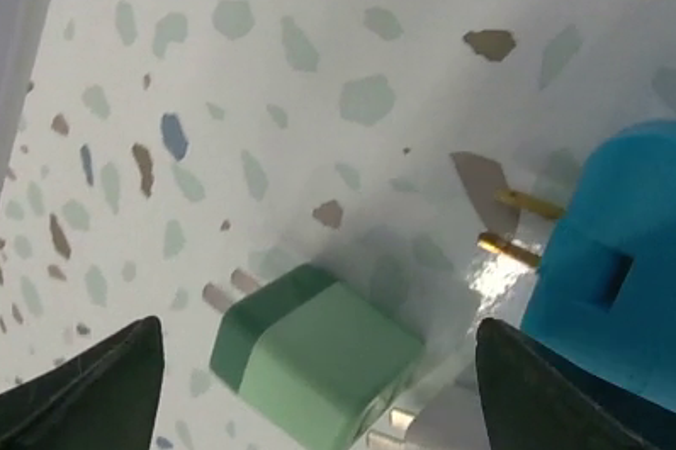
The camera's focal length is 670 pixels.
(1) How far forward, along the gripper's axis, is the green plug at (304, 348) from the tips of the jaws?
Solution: 0.010 m
